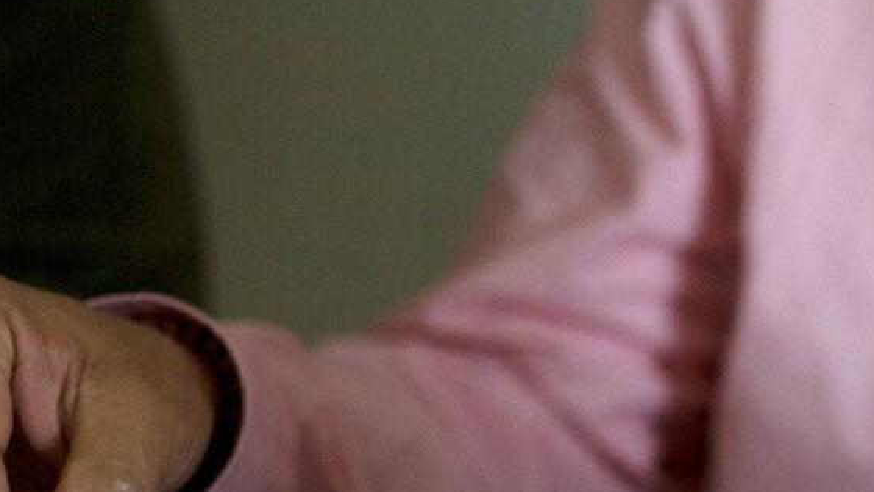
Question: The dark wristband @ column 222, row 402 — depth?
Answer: 0.563 m.

